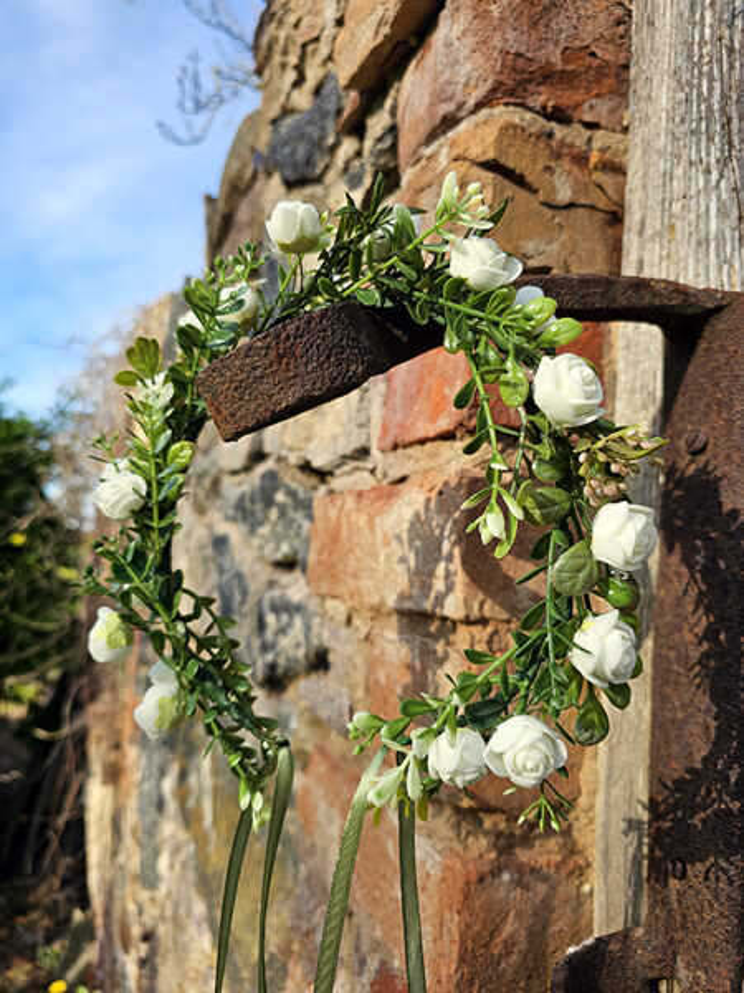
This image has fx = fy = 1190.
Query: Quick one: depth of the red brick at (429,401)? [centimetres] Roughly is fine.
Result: 66
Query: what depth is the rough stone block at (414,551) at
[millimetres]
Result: 652
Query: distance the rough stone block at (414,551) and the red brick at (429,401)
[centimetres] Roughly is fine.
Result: 8
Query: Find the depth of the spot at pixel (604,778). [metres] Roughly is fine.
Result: 0.62
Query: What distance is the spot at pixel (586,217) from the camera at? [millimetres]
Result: 629
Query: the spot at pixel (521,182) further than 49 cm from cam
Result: Yes
